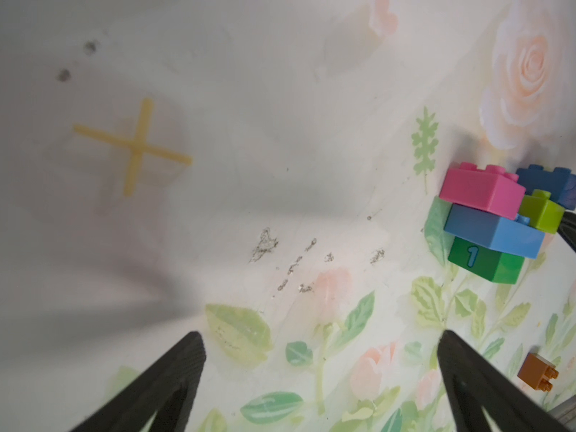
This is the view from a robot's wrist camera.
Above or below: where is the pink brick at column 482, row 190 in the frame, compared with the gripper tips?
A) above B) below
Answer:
A) above
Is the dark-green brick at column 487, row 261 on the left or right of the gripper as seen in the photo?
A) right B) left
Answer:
A) right
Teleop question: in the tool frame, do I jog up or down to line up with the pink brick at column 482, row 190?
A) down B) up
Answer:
B) up
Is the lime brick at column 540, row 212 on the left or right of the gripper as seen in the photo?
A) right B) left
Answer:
A) right
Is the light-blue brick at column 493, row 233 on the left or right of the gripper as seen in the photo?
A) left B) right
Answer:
B) right
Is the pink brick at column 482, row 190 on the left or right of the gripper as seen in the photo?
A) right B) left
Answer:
A) right
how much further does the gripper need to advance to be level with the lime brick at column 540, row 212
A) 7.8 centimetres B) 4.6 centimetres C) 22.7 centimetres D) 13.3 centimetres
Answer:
A) 7.8 centimetres
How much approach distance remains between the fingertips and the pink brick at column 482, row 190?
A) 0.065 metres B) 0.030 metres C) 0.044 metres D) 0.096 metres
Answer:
A) 0.065 metres
